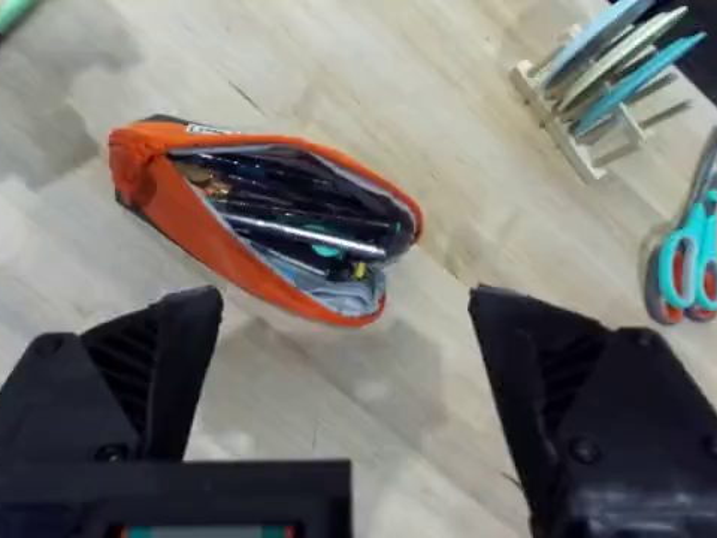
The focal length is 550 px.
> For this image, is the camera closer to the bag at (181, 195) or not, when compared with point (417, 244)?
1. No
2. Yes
2
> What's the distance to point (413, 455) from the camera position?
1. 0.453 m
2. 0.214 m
1
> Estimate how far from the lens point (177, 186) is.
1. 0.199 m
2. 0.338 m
2
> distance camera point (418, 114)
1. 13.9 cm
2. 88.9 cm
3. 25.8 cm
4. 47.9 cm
4
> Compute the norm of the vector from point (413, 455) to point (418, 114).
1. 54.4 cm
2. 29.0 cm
2
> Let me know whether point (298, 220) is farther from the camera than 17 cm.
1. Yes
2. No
1
